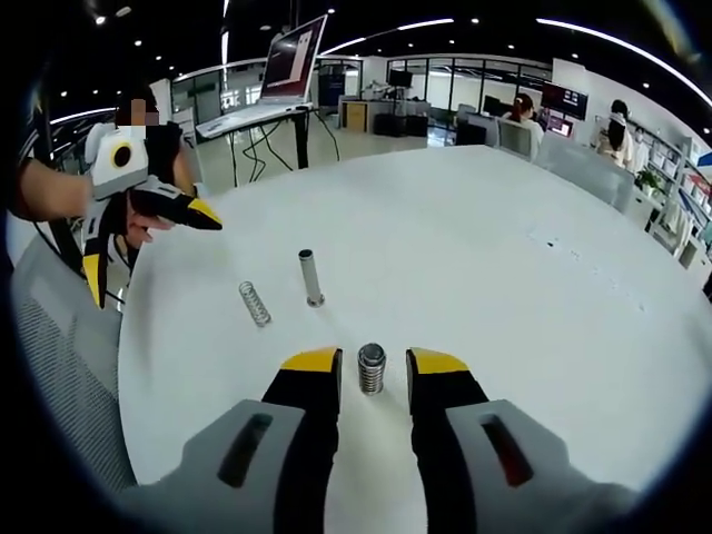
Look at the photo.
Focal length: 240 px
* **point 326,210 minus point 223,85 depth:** -300cm
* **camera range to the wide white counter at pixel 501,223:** 38cm
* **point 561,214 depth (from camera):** 46cm
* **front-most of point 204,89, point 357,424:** point 357,424
